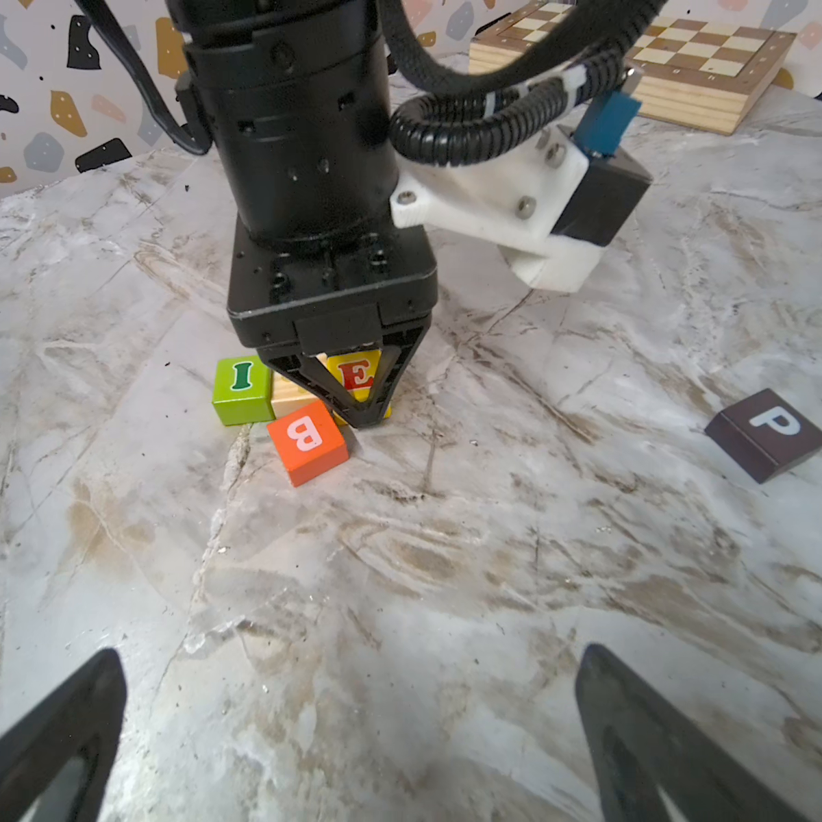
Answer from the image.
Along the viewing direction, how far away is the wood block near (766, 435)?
Looks like 195 millimetres.
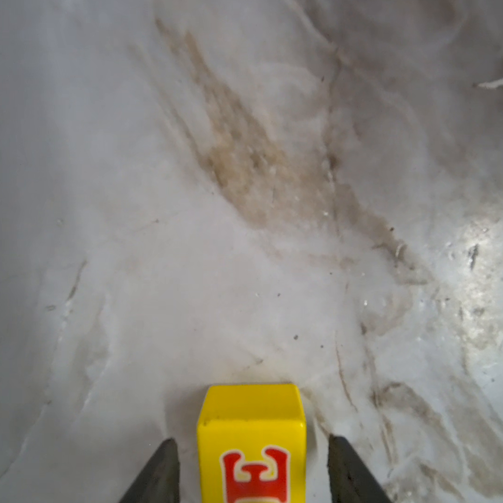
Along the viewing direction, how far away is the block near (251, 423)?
Looks like 82 millimetres.
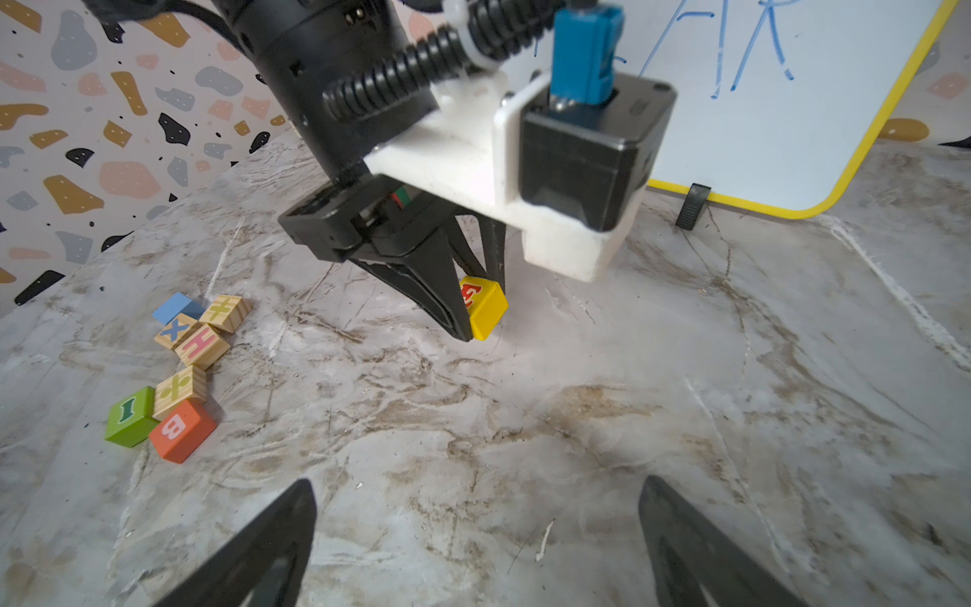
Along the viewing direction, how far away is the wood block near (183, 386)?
Looks like 259 millimetres.
